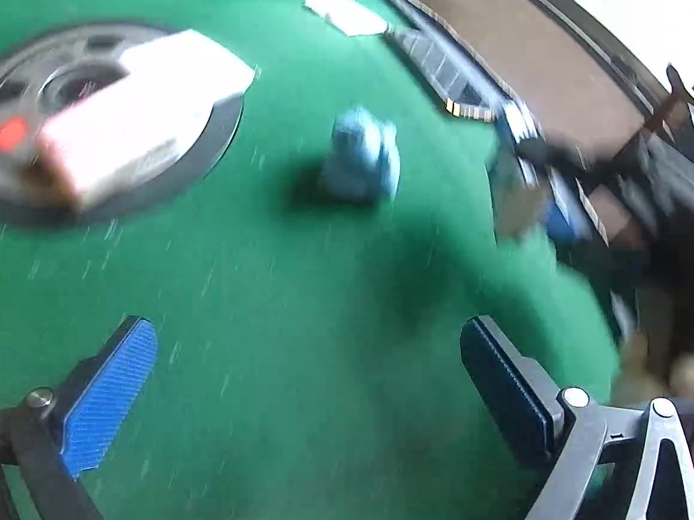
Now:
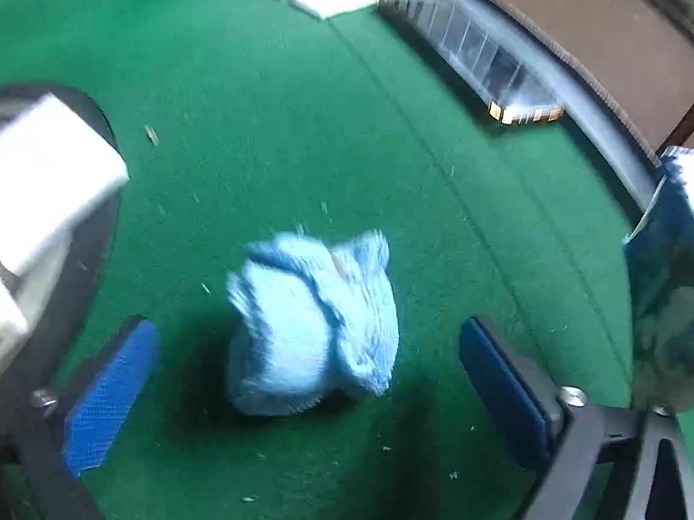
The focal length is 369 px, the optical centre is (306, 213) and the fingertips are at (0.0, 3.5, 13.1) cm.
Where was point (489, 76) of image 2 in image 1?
[451, 88]
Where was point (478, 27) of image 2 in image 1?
[449, 59]
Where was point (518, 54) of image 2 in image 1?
[471, 79]
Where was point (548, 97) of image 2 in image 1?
[484, 105]
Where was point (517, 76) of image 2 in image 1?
[467, 91]
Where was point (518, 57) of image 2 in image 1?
[470, 80]
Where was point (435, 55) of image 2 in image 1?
[417, 70]
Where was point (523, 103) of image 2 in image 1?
[468, 106]
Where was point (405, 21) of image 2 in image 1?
[399, 46]
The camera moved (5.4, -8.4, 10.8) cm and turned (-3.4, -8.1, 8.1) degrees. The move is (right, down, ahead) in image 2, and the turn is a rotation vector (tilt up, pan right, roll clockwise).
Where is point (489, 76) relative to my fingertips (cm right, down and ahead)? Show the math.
Same point in image 1: (451, 88)
Lens distortion: too large to triangulate
Estimated depth ≈ 20.5 cm
Right of the camera ≈ 11.7 cm
Down from the camera ≈ -8.9 cm
Offset = (right, down, depth) - fingertips = (11.7, -8.9, 20.5) - (0.0, 3.5, 13.1) = (11.7, -12.4, 7.4) cm
Would closing now pinch that exact spot? no
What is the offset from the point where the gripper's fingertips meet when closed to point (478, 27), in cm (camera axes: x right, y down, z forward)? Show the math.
Same point in image 1: (449, 59)
Lens distortion: large, but it has little effect on this depth
Without the rotation = (449, 59) rotated by (3.4, 8.1, -8.1) degrees = (490, -3)
Shift in y = -3 - 27 = -30 px
Pixels from centre = -3 - 213 = -216 px
Depth = (focal length * move down - pixels from centre * move ahead) / shift = (369 * (-8.4) - (-216) * 10.8) / (-30) = (-3099.6 - (-2332.8)) / (-30) = -766.8 / (-30) = 25.6 cm
Right of the camera ≈ 14.4 cm
Down from the camera ≈ -15.6 cm
Offset = (right, down, depth) - fingertips = (14.4, -15.6, 25.6) - (0.0, 3.5, 13.1) = (14.4, -19.1, 12.5) cm
Would closing now pinch that exact spot? no
